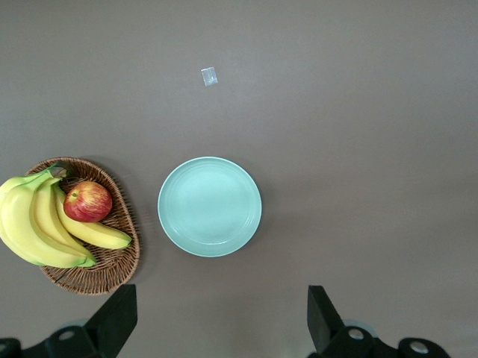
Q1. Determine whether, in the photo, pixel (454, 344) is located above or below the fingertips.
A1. Below

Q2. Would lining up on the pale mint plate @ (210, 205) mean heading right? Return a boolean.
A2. False

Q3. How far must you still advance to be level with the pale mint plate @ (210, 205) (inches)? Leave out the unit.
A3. 16.0

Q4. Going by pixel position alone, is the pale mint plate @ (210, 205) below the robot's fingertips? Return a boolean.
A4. False

